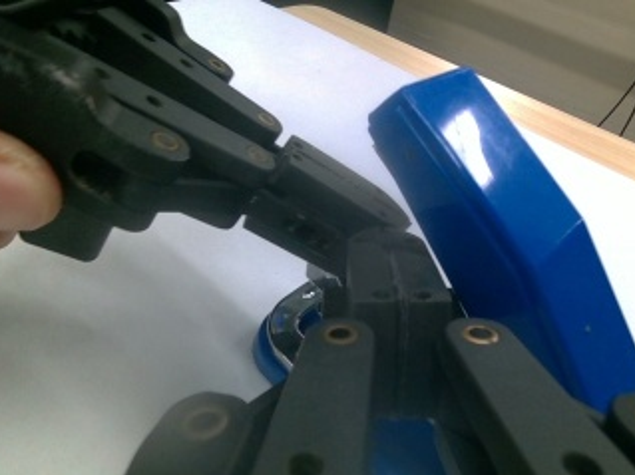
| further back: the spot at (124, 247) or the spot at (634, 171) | spot at (634, 171) |
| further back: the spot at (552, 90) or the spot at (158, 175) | spot at (552, 90) |
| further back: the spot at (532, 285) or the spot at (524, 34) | spot at (524, 34) |
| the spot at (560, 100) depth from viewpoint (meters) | 1.167 |
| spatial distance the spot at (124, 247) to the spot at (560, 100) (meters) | 1.305 |
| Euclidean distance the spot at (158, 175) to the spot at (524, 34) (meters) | 1.339 |
